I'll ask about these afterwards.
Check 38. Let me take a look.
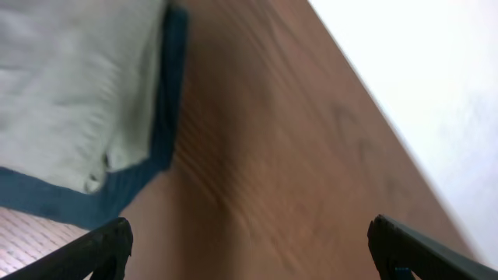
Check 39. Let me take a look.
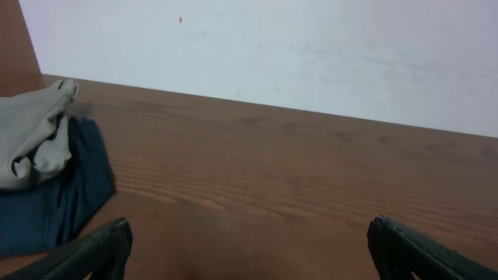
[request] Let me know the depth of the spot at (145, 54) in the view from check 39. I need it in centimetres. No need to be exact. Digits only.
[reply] 57
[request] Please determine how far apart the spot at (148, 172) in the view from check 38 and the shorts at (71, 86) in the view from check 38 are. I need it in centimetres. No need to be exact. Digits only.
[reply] 10
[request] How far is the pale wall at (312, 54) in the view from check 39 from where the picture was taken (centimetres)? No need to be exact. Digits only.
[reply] 55
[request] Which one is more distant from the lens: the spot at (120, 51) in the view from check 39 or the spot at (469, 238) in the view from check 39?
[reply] spot at (120, 51) in the view from check 39
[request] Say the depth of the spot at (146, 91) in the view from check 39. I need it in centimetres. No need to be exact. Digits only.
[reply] 60
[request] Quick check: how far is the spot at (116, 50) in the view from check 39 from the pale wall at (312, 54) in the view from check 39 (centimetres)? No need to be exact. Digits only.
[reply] 44
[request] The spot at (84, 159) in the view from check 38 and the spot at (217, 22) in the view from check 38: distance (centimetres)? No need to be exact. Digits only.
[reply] 24
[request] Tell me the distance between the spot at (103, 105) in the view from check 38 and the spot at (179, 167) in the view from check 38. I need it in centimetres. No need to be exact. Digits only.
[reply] 12
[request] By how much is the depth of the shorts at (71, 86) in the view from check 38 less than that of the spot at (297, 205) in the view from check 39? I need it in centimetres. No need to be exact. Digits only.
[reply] 15
